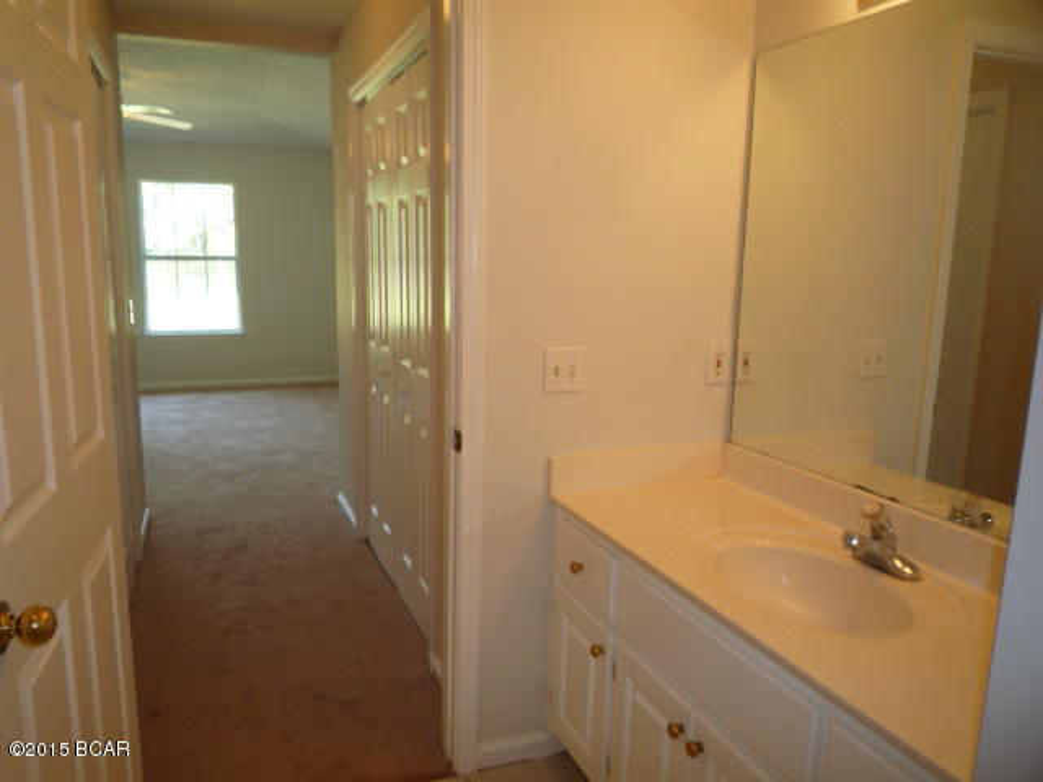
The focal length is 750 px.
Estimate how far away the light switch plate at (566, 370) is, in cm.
199.4
